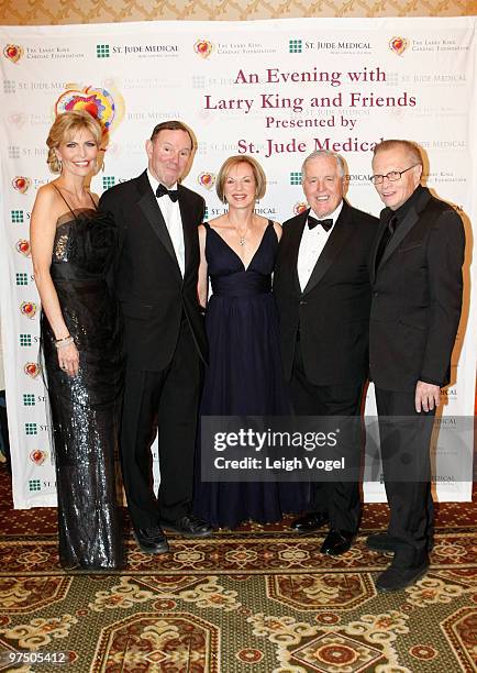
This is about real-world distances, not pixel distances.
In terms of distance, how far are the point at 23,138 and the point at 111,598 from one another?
89.2 inches

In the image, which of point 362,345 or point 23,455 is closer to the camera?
point 362,345

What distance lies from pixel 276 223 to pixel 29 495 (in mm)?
1952

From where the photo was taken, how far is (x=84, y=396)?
2820 mm

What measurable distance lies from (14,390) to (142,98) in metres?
1.65

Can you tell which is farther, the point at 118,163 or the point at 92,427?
the point at 118,163

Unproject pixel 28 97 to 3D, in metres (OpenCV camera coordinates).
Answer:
(-1.06, -1.20, 3.54)

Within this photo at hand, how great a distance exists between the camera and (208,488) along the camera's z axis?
11.1 feet

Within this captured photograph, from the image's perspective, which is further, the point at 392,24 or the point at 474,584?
the point at 392,24

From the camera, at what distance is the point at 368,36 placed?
350 centimetres

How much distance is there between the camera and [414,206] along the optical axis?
104 inches

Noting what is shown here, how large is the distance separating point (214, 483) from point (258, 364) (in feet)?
2.04

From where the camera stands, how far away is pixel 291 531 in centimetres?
331

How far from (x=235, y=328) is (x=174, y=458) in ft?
2.18

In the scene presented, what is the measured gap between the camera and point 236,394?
3281mm

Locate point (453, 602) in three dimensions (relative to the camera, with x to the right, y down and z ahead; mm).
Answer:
(802, 991, 2635)

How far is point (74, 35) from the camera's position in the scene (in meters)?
3.50

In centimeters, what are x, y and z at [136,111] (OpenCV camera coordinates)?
(-51, -114, 356)

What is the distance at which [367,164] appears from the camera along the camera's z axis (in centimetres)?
361

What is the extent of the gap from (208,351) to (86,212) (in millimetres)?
854

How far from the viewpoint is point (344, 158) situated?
11.8 ft
